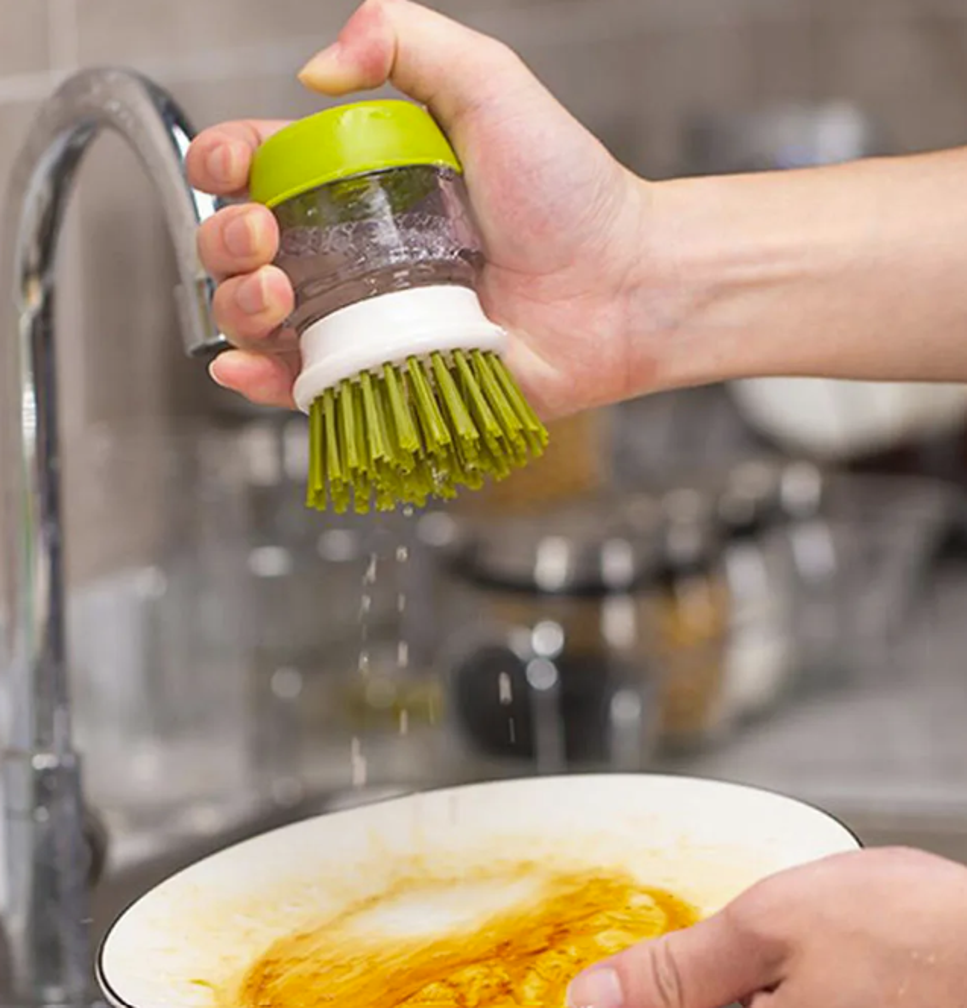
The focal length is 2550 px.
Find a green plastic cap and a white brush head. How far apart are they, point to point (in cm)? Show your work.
Green plastic cap: pixel (346, 148), depth ≈ 65.3 cm
White brush head: pixel (392, 336), depth ≈ 64.6 cm
Difference across the image ≈ 5.0 cm
Depth difference = 65.3 - 64.6 = 0.7 cm
Distance = √(difference across the image² + depth difference²) = √(5.0² + 0.7²) = 5.0 cm
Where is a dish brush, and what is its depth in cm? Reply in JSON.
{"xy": [390, 311], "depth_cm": 65.0}
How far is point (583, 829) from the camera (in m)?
0.740
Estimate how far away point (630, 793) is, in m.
0.743
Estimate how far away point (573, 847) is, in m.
0.735
